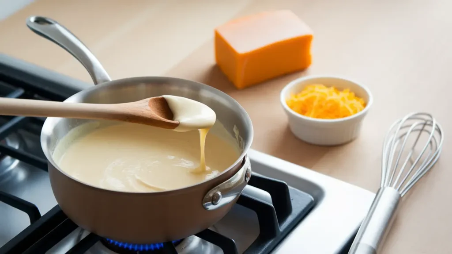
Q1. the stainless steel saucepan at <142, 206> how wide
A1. about 6.0 inches

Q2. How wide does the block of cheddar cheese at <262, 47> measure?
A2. about 3.0 inches

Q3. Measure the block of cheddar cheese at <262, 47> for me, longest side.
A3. about 4.5 inches

